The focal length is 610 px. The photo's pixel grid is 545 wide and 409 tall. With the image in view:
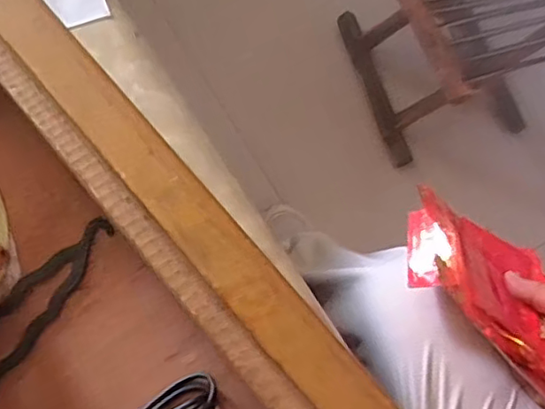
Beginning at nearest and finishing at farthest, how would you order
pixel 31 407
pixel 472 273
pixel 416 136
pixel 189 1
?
pixel 31 407, pixel 472 273, pixel 416 136, pixel 189 1

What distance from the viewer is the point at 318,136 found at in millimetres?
1185

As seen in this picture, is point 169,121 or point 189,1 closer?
point 169,121

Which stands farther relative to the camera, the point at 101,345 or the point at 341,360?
the point at 101,345

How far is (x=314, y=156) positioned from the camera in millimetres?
1187

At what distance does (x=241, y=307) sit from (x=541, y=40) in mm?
841

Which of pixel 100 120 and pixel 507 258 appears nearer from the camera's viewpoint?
pixel 100 120

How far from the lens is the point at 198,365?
0.381 meters

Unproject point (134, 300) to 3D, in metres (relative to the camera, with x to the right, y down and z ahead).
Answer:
(-0.089, 0.062, 0.393)

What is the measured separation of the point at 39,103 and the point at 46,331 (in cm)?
14.1

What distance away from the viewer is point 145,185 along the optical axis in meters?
0.317

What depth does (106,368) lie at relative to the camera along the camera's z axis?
37.7 centimetres

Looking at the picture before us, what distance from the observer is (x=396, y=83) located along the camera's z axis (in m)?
1.059

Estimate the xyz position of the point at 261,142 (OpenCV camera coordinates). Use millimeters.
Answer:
(-22, -124, 1222)

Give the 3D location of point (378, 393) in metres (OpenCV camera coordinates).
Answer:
(0.051, 0.091, 0.293)

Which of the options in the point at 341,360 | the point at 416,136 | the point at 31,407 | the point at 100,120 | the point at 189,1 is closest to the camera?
the point at 341,360

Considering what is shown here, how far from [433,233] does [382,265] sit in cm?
8.3

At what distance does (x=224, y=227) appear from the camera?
0.313 meters

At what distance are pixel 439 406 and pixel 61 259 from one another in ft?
0.958

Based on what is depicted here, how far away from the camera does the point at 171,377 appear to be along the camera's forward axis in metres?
0.378

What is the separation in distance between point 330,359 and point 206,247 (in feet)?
0.272

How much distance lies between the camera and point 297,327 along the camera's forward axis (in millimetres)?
299

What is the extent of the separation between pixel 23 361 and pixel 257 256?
17.3cm
